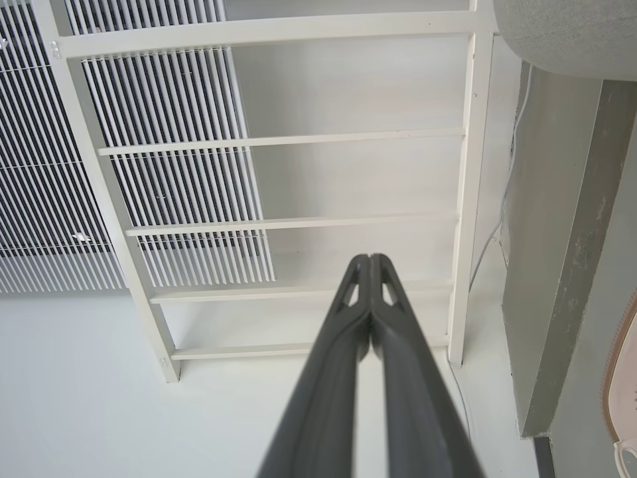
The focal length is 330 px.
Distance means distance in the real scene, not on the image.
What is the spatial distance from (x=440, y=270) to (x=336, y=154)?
527 millimetres

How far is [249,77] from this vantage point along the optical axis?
90.7cm

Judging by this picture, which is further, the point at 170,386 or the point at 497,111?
the point at 170,386

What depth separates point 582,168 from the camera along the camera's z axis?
1.780ft

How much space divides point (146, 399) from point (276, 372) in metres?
0.415

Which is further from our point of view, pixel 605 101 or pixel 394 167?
pixel 394 167

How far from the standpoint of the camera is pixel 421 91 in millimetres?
871

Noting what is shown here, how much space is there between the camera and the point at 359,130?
93.0 cm

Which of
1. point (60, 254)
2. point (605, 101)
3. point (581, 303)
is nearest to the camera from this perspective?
point (605, 101)

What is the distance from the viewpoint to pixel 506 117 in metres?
0.834

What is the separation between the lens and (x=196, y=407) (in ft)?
3.469

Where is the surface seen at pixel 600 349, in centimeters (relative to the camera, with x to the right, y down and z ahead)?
(59.5, 23.6, 61.2)

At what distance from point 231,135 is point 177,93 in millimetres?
146

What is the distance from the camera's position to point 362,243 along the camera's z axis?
3.524 feet

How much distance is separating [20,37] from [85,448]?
1152 millimetres

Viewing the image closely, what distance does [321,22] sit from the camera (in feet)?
2.045

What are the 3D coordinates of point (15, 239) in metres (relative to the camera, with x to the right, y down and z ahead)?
(-0.977, 0.001, 1.143)

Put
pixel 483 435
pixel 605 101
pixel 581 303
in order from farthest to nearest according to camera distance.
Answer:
pixel 483 435 → pixel 581 303 → pixel 605 101

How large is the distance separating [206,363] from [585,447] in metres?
1.073

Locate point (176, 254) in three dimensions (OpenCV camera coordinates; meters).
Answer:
(-0.412, 0.045, 1.016)

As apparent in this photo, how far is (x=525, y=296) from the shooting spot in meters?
0.793

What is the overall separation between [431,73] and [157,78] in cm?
68.0

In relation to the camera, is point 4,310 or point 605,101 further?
point 4,310
